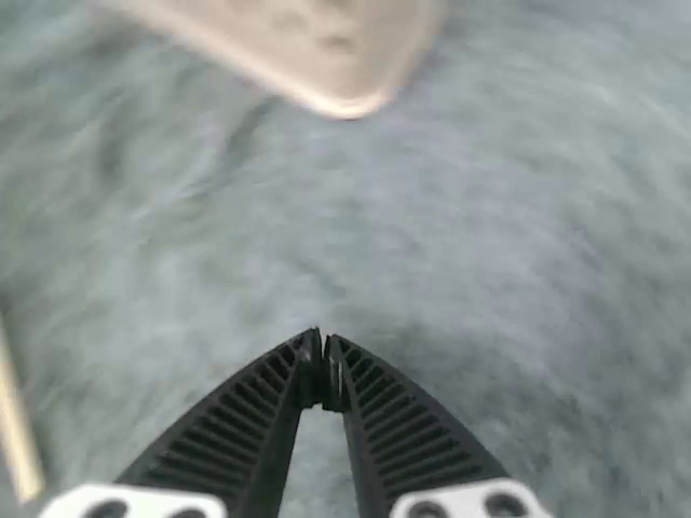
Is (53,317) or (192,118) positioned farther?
(192,118)

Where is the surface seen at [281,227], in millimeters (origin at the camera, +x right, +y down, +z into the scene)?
(-26, -11, 168)

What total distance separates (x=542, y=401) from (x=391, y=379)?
0.238 feet

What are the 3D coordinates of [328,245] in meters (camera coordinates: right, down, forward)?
(-0.010, -0.005, 0.167)

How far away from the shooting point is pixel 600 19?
19.9 cm

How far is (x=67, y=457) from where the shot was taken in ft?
0.474

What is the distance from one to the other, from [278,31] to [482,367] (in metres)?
0.130

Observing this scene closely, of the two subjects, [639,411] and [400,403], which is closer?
[400,403]

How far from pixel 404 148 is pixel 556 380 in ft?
0.312

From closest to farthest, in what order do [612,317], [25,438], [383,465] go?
[383,465], [25,438], [612,317]

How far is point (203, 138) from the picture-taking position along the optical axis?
0.175 meters

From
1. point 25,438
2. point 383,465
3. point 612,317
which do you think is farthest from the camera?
point 612,317

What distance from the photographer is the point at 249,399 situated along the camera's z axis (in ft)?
0.333

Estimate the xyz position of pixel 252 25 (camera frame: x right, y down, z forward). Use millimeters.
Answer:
(-36, -81, 169)

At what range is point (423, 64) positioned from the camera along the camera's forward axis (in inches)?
7.40

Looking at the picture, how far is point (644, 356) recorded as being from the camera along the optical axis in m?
0.162

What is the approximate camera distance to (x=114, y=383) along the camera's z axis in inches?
5.94

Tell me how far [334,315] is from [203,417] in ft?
0.233

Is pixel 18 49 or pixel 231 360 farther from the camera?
pixel 18 49

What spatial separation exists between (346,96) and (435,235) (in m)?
0.060

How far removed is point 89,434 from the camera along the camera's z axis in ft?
0.481

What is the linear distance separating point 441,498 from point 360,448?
1.9cm

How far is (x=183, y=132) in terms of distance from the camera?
17.5cm
